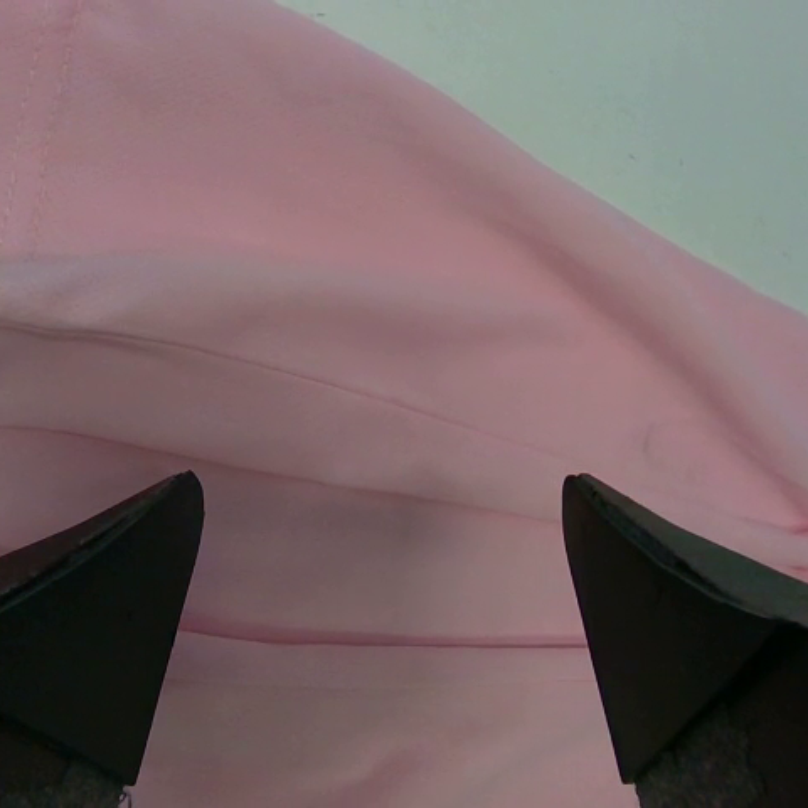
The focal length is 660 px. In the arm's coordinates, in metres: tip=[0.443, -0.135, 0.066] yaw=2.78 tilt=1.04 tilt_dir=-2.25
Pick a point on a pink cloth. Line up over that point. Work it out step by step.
Pink cloth: at (194, 236)
Going straight down, the gripper lands at: (313, 480)
Gap right in the image: about -0.036 m
Gap up in the image: about 0.067 m
Image right, in the arm's axes = (cos(yaw), sin(yaw)) = (cos(2.78), sin(2.78)) = (-0.935, 0.354)
Image up, in the arm's axes = (-sin(yaw), cos(yaw)) = (-0.354, -0.935)
Move = gap right * image right + gap up * image up = -0.036 * (-0.935, 0.354) + 0.067 * (-0.354, -0.935) = (0.010, -0.075) m
New position = tip + move = (0.443, -0.135) + (0.010, -0.075) = (0.453, -0.210) m
Distance to move = sqrt(0.010^2 + (-0.075)^2) = 0.076 m
Lined up already (within 0.02 m)? 0.076 >= 0.02, so no
